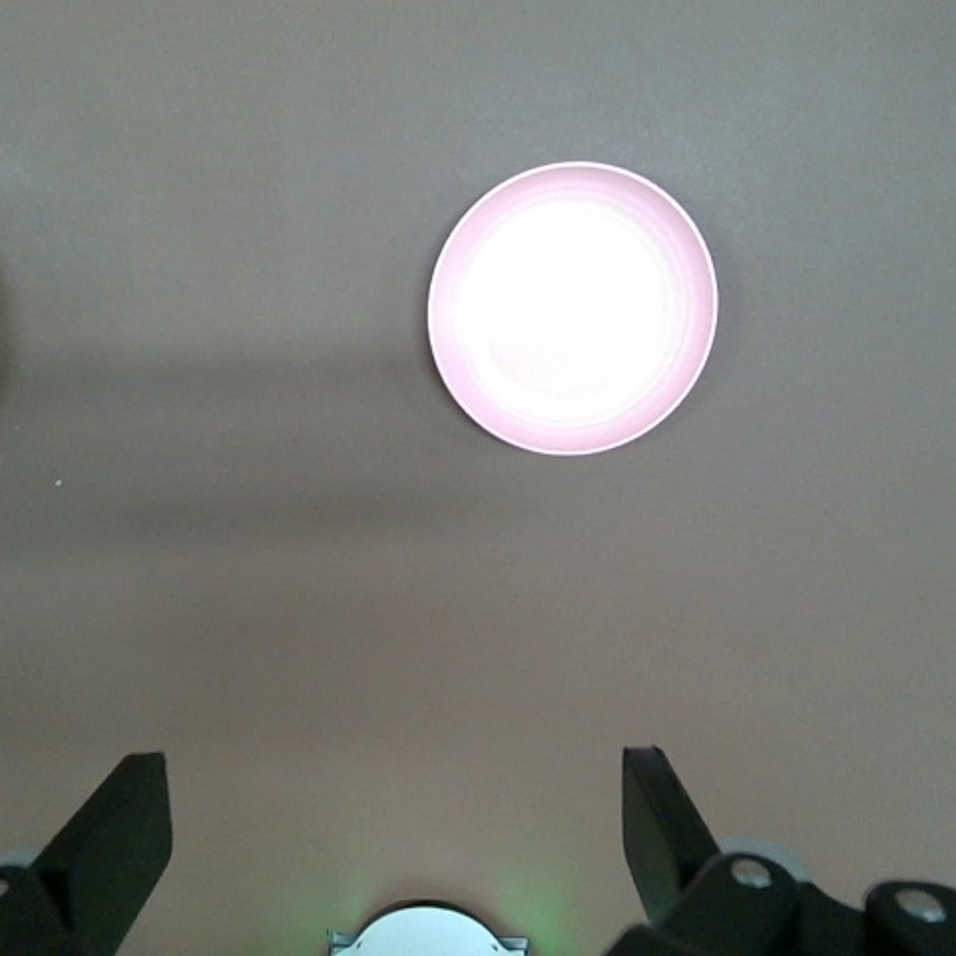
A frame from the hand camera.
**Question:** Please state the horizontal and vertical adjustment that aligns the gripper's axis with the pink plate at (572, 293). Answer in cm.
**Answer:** Shift 10.3cm right and 14.6cm up.

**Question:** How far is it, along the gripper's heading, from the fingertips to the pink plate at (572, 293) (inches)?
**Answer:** Roughly 15.6in ahead of the tips.

